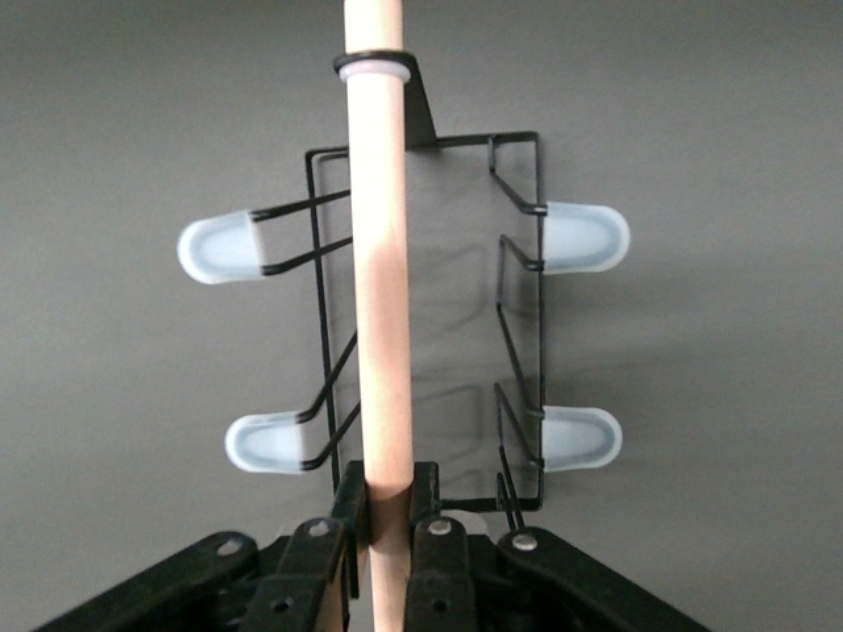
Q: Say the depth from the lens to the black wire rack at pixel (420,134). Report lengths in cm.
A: It's about 27.1 centimeters away.
